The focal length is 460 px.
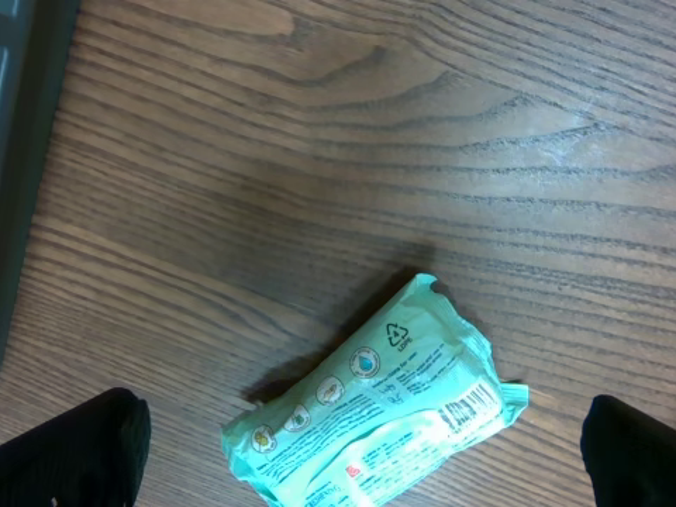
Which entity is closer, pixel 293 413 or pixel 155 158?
pixel 293 413

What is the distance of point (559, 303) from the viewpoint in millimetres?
199

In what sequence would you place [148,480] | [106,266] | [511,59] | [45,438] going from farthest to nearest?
1. [148,480]
2. [106,266]
3. [511,59]
4. [45,438]

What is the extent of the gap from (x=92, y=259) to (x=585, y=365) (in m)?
0.24

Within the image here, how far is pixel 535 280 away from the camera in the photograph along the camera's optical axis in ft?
0.65

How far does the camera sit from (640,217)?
0.19 metres

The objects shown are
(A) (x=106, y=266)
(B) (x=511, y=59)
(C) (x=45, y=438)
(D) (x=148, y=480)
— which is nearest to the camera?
(C) (x=45, y=438)

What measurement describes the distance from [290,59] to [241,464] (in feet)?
0.59

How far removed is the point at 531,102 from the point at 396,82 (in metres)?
0.06

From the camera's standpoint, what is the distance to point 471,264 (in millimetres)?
201

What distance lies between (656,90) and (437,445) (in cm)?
17.4

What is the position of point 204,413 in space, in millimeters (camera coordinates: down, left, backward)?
(82, 68, -237)

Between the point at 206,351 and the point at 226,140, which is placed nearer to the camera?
the point at 226,140

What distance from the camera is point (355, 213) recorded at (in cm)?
20.5

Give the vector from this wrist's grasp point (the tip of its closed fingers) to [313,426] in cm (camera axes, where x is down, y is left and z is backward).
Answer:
(3.9, 1.4, -10.0)

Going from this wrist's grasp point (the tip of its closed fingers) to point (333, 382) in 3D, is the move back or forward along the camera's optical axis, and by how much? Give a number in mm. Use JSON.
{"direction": "forward", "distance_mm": 95}

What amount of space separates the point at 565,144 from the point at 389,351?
4.45 inches

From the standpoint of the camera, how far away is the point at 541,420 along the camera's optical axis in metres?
0.21

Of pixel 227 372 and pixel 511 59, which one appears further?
pixel 227 372

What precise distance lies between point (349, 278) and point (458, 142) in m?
0.08

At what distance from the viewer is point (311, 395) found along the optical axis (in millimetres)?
192

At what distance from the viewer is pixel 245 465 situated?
0.676ft

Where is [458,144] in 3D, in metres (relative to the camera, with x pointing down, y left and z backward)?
(-0.046, -0.051, -0.192)

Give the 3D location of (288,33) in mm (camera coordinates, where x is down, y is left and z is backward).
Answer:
(-93, 21, -194)

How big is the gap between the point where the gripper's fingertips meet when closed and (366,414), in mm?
106

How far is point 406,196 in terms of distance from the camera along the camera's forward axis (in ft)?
0.66

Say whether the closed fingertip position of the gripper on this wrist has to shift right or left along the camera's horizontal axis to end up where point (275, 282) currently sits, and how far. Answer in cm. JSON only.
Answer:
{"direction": "left", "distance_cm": 3.3}
